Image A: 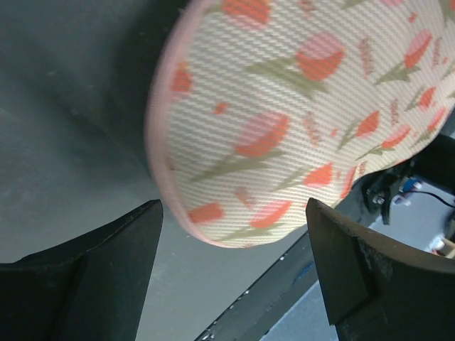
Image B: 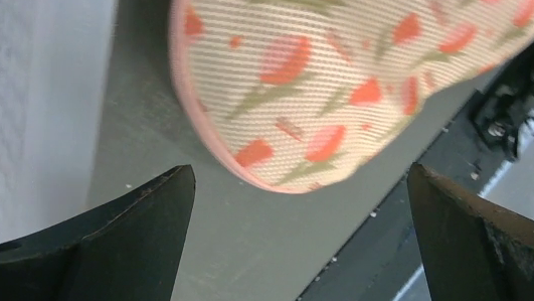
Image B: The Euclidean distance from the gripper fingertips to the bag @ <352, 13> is 96 mm.
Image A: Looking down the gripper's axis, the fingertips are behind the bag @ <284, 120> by 21 mm.
